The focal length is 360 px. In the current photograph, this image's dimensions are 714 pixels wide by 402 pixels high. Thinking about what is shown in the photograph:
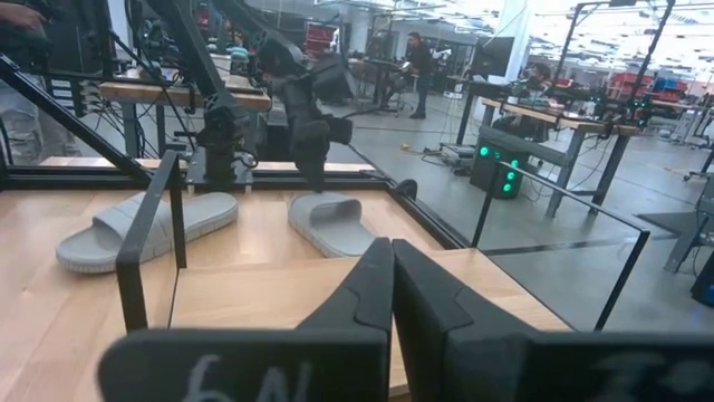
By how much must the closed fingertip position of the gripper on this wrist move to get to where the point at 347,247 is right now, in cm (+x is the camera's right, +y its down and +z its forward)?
(-2.1, 5.5, 42.9)

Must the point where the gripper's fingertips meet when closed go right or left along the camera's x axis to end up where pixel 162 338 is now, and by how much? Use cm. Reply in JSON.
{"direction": "left", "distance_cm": 2.8}

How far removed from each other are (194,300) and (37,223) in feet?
1.134

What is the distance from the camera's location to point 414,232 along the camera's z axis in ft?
2.120

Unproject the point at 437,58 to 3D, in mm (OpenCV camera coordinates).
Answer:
(1010, -1685, 4370)

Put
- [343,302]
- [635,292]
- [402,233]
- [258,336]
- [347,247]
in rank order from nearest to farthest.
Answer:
1. [258,336]
2. [343,302]
3. [347,247]
4. [402,233]
5. [635,292]

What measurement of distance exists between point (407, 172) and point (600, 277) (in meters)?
1.823

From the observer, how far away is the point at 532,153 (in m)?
3.070

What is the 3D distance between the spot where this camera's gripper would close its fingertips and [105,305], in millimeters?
405

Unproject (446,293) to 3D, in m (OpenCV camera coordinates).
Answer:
(0.018, 0.019, 0.071)

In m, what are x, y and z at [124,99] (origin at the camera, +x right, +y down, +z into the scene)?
(-1.058, -0.448, 1.645)

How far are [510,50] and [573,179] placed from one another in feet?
4.467

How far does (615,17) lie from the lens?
3193 millimetres

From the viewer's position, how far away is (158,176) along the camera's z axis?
11.03 inches

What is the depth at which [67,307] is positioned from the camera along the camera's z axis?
1.232 ft

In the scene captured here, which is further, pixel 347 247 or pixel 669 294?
pixel 669 294

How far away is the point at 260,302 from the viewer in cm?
35.6

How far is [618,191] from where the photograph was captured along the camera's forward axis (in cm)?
384.1

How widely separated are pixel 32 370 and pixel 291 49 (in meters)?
0.532

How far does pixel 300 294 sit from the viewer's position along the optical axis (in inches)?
14.67

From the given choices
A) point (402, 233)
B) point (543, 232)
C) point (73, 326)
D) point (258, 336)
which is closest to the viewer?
point (258, 336)

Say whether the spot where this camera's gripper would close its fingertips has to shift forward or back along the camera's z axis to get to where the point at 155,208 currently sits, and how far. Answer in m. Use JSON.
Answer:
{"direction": "forward", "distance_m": 0.127}

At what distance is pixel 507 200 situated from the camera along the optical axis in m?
3.189

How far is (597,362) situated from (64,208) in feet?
2.332

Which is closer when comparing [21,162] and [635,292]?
[21,162]

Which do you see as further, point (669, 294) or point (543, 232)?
point (543, 232)

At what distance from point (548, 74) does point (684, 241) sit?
177.4 cm
